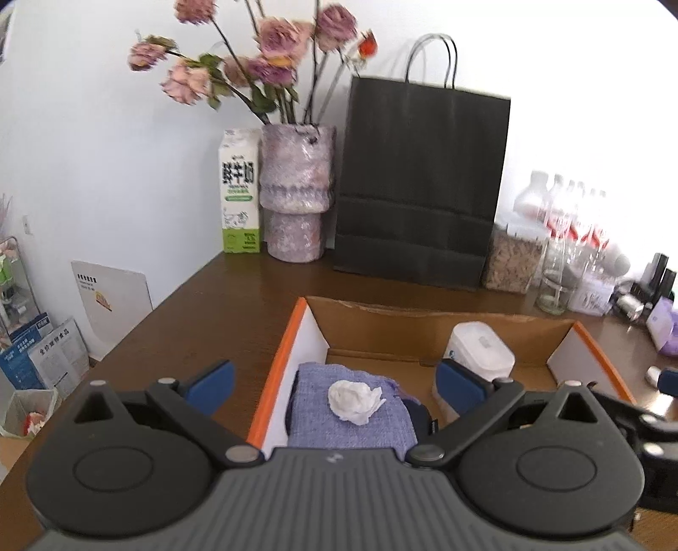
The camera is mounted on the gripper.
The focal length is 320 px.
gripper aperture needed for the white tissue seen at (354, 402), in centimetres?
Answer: 3.9 centimetres
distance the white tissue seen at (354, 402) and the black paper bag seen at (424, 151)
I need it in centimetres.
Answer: 38.4 centimetres
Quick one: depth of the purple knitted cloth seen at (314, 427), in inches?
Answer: 8.4 inches
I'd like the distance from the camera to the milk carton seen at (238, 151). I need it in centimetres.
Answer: 50.7 centimetres
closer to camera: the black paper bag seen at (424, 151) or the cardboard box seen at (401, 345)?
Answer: the cardboard box
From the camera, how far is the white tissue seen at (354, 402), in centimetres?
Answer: 22.0 centimetres
